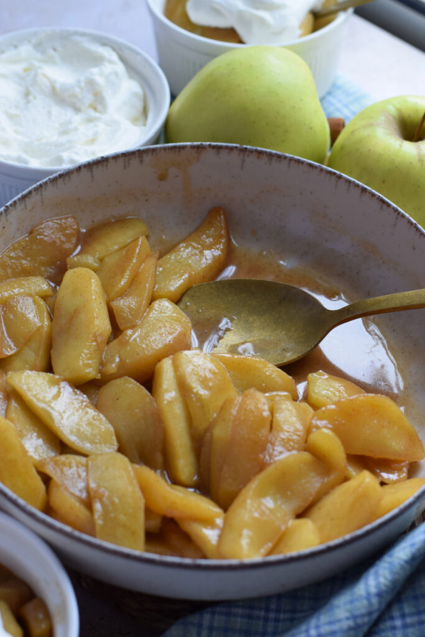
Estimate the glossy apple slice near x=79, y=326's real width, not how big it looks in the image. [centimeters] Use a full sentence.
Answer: The glossy apple slice near x=79, y=326 is roughly 2.6 centimeters across.
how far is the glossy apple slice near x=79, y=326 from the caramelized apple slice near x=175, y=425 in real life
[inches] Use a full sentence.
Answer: The distance from the caramelized apple slice near x=175, y=425 to the glossy apple slice near x=79, y=326 is 2.5 inches.
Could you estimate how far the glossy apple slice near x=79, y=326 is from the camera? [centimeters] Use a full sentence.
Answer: Relative to the camera, the glossy apple slice near x=79, y=326 sits at a depth of 43.0 centimeters.
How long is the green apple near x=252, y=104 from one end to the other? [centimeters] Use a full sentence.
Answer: Lengthwise, the green apple near x=252, y=104 comes in at around 7.6 centimeters.
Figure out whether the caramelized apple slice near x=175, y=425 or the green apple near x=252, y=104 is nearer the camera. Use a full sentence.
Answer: Looking at the green apple near x=252, y=104 and the caramelized apple slice near x=175, y=425, what sits nearer the lens is the caramelized apple slice.
